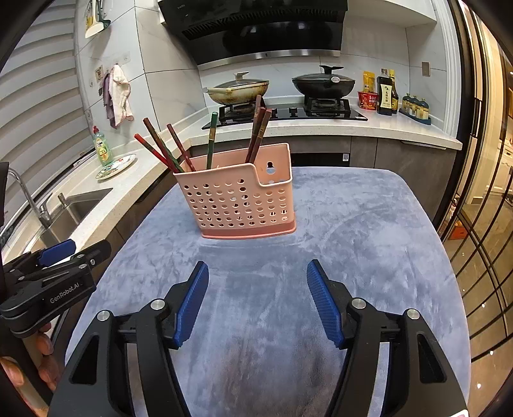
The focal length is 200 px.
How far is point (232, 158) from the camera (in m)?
0.328
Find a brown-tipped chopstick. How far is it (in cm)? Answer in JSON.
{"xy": [268, 112], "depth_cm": 22.0}
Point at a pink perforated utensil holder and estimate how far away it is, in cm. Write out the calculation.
Pixel: (236, 199)
Endpoints: (186, 200), (292, 187)
Size in pixels = sqrt((292 - 186)**2 + (200 - 187)**2) = 107 px
True size ~ 17.8 cm
Distance from the camera = focal length * true size / size in pixels = 200 * 17.8 / 107 = 33.3 cm
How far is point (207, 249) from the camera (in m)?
0.353
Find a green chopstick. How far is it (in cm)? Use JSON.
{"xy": [214, 114], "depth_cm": 21.3}
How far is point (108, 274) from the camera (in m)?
0.332
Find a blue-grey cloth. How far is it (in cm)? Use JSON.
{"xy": [259, 353], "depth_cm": 20.1}
